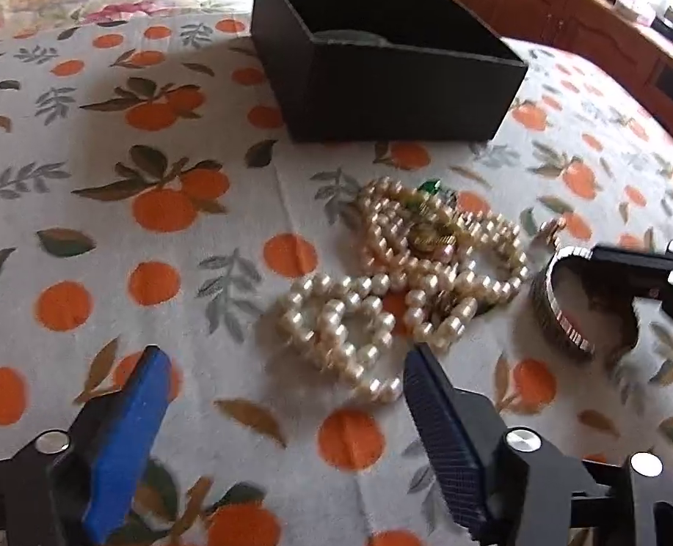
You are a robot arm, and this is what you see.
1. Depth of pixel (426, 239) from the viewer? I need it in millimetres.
around 187 mm
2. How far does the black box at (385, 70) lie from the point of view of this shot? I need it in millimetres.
around 192 mm
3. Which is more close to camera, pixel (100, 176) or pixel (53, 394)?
pixel (53, 394)
